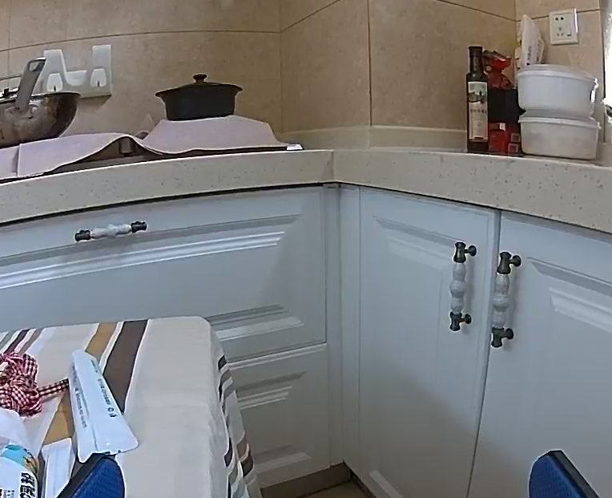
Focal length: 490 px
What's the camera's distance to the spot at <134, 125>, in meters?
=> Somewhere near 1.263 m.
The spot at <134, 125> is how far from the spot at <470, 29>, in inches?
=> Close to 35.0 in.
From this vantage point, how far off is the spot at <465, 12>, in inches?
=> Around 41.3 in.
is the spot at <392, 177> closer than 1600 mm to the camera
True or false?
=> true
